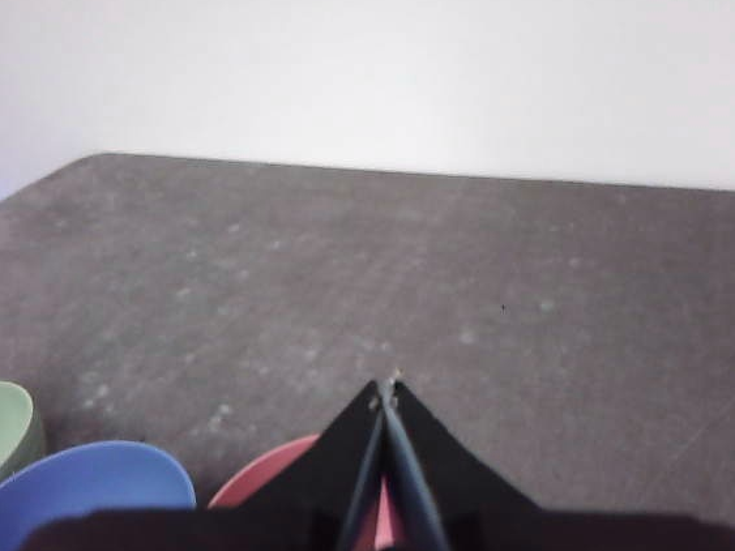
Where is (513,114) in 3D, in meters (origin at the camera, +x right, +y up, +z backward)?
(0.185, 0.204, -0.744)

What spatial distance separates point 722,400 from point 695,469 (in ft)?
0.243

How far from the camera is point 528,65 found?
70.5 centimetres

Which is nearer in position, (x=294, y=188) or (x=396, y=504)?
(x=396, y=504)

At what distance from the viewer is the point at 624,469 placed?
1.322 feet

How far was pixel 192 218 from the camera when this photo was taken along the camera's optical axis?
0.790 m

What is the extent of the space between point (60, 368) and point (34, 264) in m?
0.230

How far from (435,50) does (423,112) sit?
0.268 ft

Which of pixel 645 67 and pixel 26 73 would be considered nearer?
pixel 645 67

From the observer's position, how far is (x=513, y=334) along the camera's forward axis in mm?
528

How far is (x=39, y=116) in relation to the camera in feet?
3.382

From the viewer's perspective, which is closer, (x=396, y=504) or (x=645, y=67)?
(x=396, y=504)

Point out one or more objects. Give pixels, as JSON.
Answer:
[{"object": "red bowl", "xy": [257, 475]}]

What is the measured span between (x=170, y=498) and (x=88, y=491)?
0.200 feet

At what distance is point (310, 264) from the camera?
665mm

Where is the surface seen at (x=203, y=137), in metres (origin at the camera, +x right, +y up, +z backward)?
(-0.258, 0.217, -0.939)

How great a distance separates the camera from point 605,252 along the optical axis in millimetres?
618

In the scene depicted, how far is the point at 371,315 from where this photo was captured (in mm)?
576
